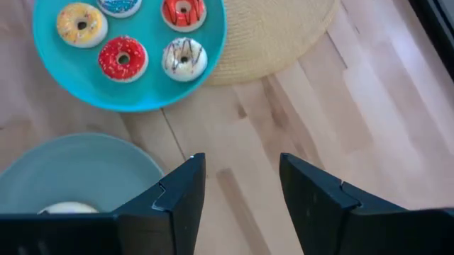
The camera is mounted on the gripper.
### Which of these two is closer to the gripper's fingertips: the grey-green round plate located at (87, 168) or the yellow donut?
The grey-green round plate

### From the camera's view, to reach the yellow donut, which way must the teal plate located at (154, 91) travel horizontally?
Left

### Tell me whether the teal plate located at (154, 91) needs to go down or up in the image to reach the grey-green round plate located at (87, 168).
Down

